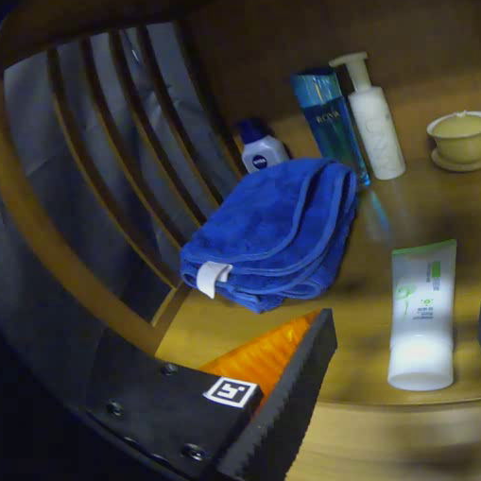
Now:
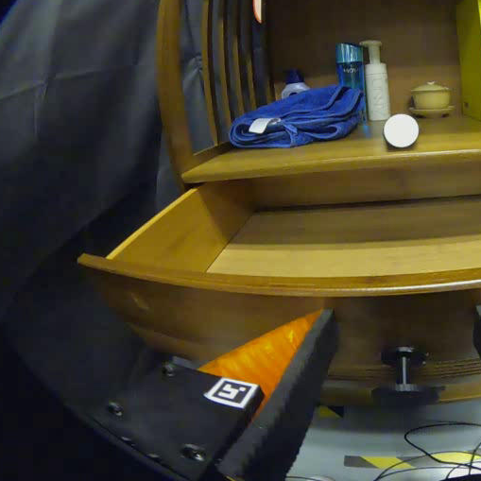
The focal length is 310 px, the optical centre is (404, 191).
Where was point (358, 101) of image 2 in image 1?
[346, 192]
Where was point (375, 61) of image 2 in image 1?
[364, 88]
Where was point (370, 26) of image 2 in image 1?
[345, 28]
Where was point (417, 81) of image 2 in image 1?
[437, 108]
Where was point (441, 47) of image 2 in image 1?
[467, 41]
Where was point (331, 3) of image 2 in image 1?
[271, 1]
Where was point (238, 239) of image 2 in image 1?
hidden
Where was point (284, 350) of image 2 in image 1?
on the gripper
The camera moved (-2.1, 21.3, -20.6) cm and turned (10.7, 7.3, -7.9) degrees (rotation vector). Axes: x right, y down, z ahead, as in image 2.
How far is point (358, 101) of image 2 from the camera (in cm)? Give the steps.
Match in image 1: (346, 192)
Lens distortion: too large to triangulate
Estimated depth ≈ 48.7 cm
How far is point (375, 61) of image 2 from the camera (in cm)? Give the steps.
Match in image 1: (364, 88)
Lens distortion: too large to triangulate
Estimated depth ≈ 56.7 cm
